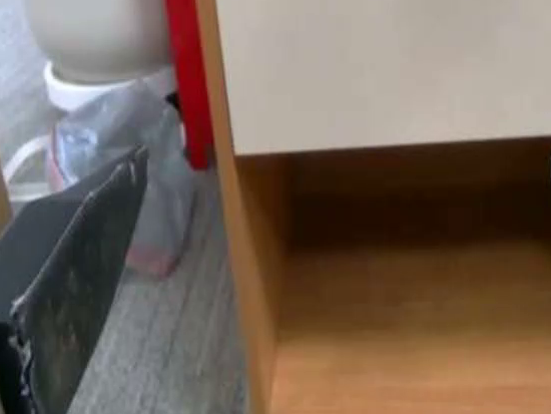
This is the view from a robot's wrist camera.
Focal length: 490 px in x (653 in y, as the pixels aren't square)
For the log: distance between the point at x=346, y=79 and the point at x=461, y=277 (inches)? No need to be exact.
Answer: Roughly 12 in.
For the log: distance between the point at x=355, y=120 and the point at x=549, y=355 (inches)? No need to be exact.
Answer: Roughly 11 in.
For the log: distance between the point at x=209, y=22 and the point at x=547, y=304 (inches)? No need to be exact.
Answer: Roughly 16 in.
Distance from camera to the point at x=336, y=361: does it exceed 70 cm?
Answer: No.
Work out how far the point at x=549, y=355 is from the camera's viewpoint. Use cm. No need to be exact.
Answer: Roughly 46 cm.
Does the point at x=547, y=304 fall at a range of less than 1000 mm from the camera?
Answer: Yes.
